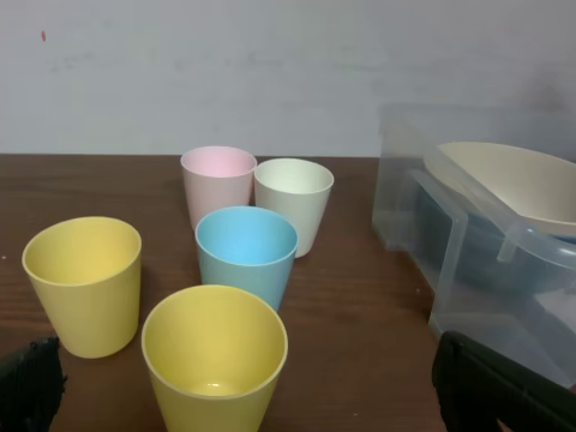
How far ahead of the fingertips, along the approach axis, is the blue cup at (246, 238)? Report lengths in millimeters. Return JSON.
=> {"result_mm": 211}
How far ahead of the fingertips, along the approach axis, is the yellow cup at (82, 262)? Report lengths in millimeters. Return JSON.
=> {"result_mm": 178}
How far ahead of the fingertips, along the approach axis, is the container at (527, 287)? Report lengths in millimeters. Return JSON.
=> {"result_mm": 124}
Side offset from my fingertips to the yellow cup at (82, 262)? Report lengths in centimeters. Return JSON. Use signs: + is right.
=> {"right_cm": -12.0}
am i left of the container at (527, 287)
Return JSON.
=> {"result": true}
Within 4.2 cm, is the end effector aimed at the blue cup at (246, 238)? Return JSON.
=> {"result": false}
